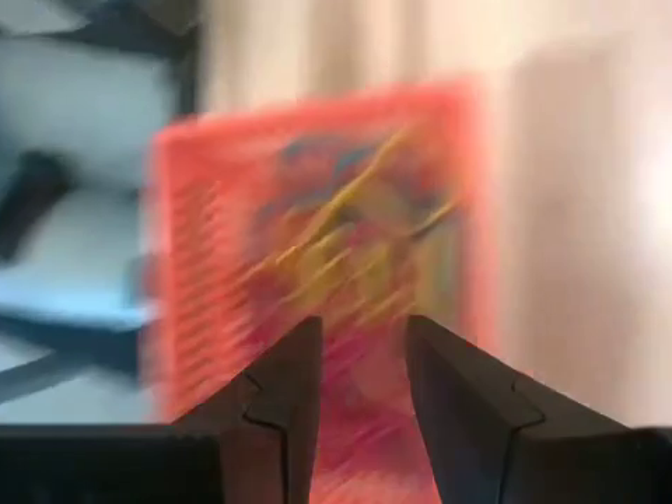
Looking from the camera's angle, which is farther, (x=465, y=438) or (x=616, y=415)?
(x=616, y=415)

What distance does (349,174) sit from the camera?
0.174 meters

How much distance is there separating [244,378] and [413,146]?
0.113m

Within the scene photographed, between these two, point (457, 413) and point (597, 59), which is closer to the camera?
point (457, 413)

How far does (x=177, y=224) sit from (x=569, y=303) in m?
0.149

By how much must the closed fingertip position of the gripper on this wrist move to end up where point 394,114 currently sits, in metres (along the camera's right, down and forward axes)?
(0.011, -0.062, 0.033)

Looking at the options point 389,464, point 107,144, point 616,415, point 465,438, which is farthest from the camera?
point 107,144

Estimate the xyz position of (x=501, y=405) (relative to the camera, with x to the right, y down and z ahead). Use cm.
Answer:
(2.4, 2.2, 6.5)

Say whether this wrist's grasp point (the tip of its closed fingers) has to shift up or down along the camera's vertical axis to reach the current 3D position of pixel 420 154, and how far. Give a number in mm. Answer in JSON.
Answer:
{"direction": "up", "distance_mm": 55}

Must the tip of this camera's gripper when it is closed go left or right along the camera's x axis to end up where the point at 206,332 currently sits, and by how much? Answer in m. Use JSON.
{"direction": "left", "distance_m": 0.059}

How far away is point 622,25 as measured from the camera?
0.547ft

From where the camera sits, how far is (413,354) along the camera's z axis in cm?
9.9

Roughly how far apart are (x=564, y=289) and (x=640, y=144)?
0.057 meters

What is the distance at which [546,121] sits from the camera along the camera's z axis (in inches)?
6.86

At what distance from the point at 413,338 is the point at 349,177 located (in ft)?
0.297

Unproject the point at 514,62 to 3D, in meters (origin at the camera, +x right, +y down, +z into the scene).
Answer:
(0.069, -0.074, 0.178)

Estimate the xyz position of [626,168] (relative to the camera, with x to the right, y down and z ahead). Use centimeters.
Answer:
(10.4, -3.0, 16.5)

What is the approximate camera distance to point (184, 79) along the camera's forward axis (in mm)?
227

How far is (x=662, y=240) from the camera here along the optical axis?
16.1 cm

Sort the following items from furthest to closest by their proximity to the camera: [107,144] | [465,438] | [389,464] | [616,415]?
[107,144] → [389,464] → [616,415] → [465,438]

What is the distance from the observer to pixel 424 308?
169 mm

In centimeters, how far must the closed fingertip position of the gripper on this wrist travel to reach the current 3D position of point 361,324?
7.5

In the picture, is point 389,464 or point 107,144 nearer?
point 389,464

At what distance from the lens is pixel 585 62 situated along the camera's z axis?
170 millimetres

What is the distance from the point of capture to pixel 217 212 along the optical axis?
18.9 centimetres

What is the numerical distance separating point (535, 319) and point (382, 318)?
5.7 cm

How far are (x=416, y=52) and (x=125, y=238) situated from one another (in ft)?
0.574
